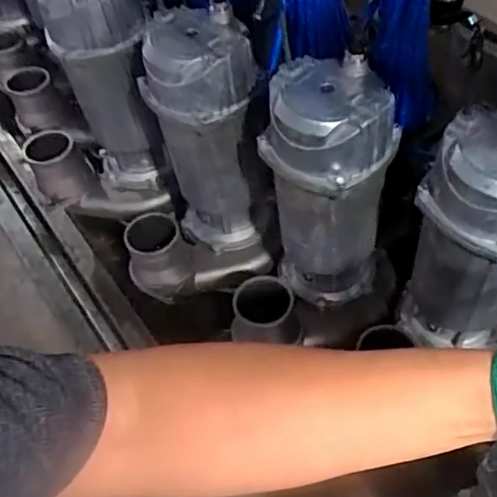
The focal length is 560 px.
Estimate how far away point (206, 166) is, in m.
0.626
